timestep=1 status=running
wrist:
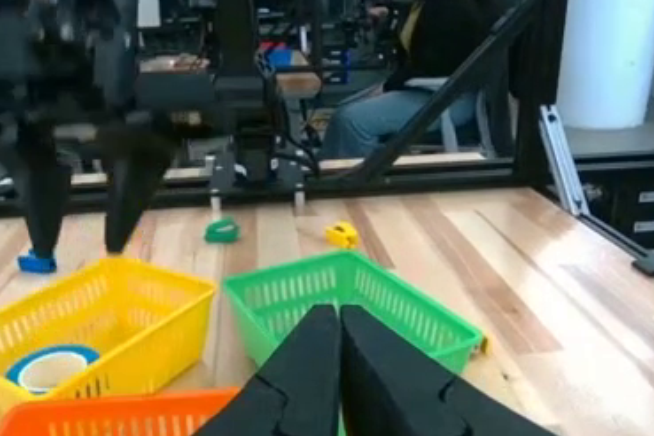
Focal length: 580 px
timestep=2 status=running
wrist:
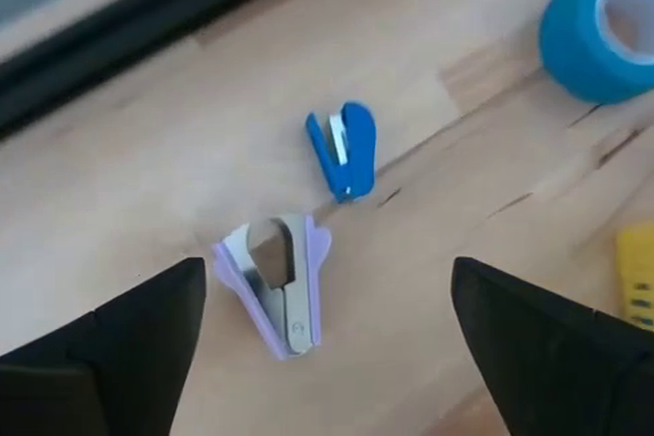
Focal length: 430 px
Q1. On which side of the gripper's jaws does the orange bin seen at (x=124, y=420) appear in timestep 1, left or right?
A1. Left

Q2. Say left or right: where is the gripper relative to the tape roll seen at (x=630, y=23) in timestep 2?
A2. Left

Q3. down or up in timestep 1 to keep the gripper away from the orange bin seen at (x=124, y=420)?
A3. Up

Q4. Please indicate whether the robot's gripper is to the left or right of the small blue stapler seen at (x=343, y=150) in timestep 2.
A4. Left

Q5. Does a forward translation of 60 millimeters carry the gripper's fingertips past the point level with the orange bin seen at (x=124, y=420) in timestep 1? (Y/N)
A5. N

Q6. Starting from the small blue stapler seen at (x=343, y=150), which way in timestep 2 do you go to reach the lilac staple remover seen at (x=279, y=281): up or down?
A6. Down

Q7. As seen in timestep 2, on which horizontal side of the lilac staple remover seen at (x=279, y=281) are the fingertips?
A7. Right

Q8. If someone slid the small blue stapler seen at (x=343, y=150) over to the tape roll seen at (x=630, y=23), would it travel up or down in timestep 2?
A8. Up

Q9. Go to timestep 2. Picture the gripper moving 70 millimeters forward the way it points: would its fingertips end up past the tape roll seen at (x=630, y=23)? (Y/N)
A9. N

